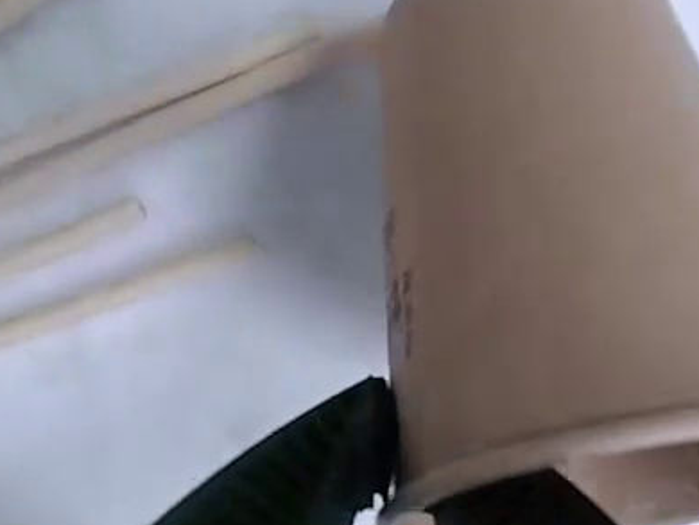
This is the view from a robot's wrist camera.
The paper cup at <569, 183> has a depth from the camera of 110 millimetres.
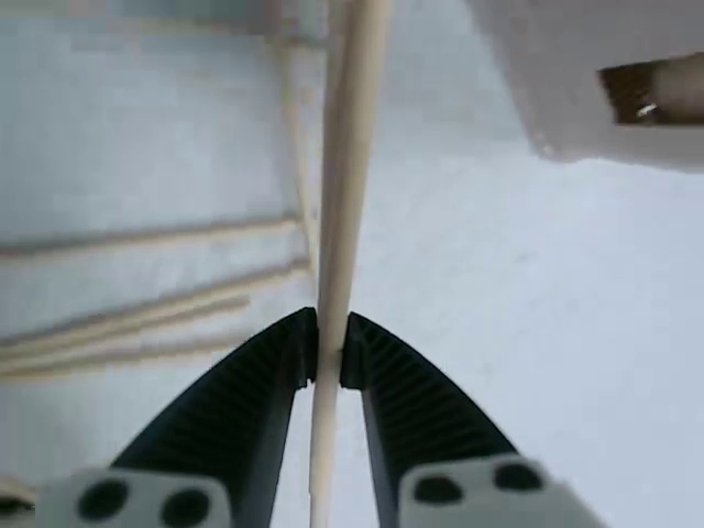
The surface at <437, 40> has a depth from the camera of 208 millimetres.
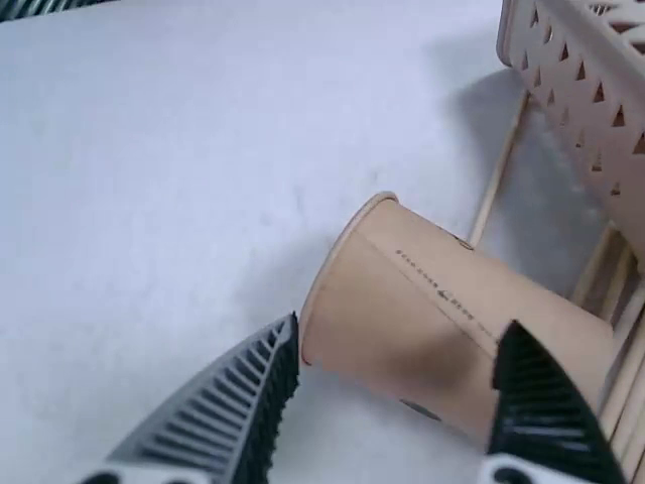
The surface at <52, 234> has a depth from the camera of 310 millimetres.
